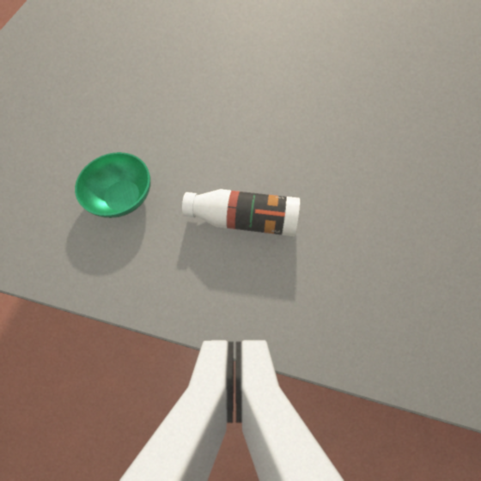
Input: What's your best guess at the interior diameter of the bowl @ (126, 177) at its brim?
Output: about 9.0 cm
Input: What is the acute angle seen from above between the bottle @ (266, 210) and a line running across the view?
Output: about 8°
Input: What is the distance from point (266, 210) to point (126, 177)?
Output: about 20.7 cm
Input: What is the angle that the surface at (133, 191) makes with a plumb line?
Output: about 89°
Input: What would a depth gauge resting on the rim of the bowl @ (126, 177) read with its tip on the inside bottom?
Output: about 3.1 cm
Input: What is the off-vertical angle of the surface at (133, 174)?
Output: about 49°
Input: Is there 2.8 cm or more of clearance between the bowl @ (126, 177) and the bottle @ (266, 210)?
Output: yes
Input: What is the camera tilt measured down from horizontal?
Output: about 66°
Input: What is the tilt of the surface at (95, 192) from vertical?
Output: about 48°
